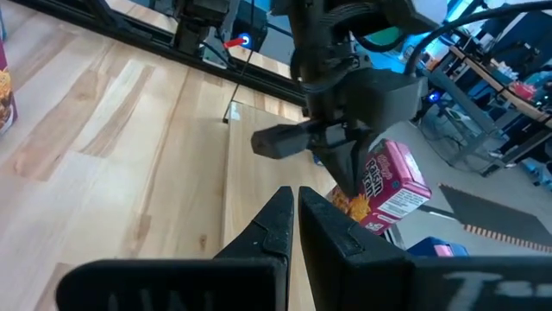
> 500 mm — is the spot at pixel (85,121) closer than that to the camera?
yes
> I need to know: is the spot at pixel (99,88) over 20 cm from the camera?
yes
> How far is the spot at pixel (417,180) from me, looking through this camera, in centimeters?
28.3 cm
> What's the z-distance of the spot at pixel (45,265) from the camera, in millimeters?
246 mm
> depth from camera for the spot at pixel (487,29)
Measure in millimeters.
3282 mm
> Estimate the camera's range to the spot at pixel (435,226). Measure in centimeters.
202.7 cm
